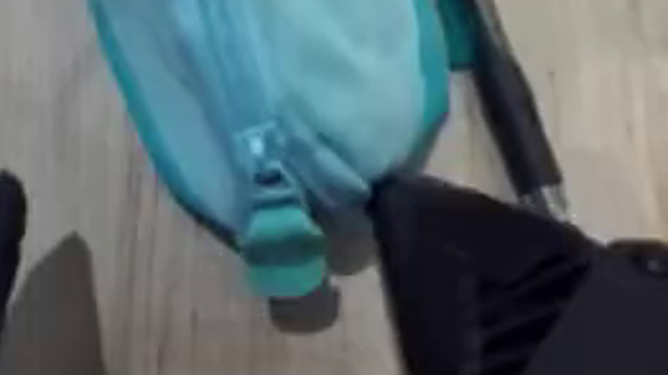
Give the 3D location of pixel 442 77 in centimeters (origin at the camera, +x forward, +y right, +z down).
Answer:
(23.1, 2.6, -2.7)

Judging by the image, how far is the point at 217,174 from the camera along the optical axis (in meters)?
0.21

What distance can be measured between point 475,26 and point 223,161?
84mm

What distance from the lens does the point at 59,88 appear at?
0.25 meters

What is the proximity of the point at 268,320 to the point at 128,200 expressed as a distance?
49 millimetres

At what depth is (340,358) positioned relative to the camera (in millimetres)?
240

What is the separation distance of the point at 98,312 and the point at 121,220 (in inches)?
0.98

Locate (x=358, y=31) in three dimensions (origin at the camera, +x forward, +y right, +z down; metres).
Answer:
(0.200, 0.005, -0.033)

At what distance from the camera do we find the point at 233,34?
0.18m

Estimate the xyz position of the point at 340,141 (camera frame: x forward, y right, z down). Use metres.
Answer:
(0.195, 0.001, -0.010)

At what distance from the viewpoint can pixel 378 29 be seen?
20.5 centimetres

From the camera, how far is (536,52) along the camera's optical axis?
0.835ft

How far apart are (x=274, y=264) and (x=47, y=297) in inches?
3.01

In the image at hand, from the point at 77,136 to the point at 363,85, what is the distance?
0.302ft

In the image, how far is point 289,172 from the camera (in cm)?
19.2

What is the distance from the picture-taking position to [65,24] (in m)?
0.26

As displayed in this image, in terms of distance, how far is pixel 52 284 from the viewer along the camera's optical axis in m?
0.24
